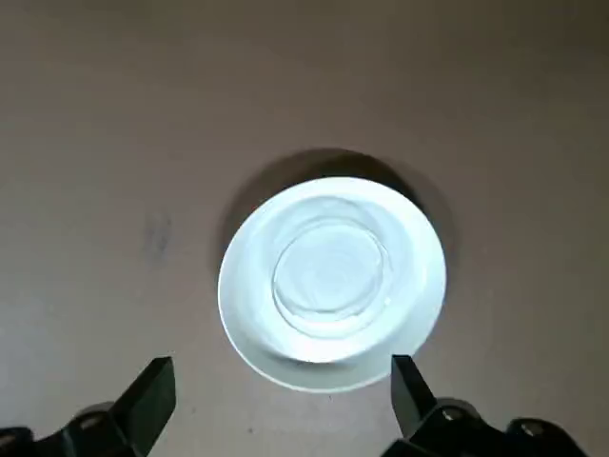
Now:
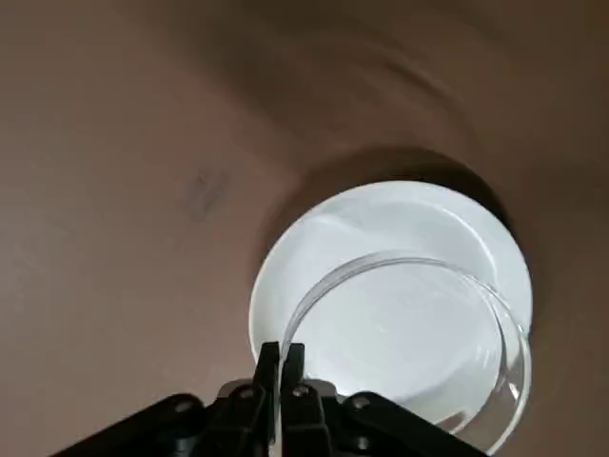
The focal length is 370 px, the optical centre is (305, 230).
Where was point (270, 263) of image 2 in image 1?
[225, 276]
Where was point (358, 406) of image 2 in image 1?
on the gripper
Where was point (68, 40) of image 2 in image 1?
[5, 155]
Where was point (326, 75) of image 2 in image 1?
[219, 117]
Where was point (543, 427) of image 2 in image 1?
[489, 332]
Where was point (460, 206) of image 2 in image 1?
[357, 186]
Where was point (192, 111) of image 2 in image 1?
[124, 179]
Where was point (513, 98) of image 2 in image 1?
[374, 87]
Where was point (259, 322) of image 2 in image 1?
[233, 323]
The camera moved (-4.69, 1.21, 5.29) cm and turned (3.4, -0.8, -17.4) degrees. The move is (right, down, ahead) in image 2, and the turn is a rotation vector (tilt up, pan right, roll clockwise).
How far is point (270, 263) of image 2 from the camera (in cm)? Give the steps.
Same point in image 1: (225, 276)
Lens distortion: small
Corrected for the turn = (225, 276) rotated by (-3.4, 0.8, 17.4) degrees = (216, 272)
Disparity in x = 216 - 270 = -54 px
Pixels from centre = 216 - 305 = -89 px
Depth = (focal length * move right - pixels from centre * move ahead) / disparity = (370 * (-4.69) - (-89) * 5.29) / (-54) = (-1735.3 - (-470.81)) / (-54) = -1264.49 / (-54) = 23.4 cm
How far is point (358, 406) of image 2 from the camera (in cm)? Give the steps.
Same point in image 1: it moves with the camera, so can't triangulate
Depth by eye ~ 10.1 cm
